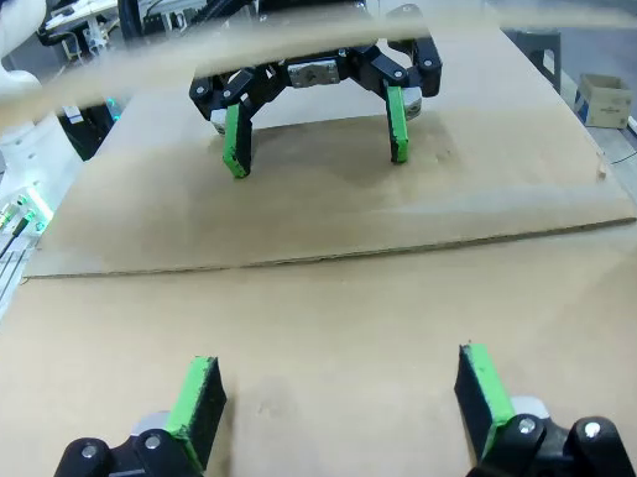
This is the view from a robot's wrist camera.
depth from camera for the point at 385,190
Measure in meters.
0.23 m

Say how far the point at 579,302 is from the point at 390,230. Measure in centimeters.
9 cm

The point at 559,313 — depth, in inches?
6 in

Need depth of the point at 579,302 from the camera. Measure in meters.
0.16 m

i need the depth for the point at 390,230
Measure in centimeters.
21 cm

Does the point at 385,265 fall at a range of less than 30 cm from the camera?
Yes

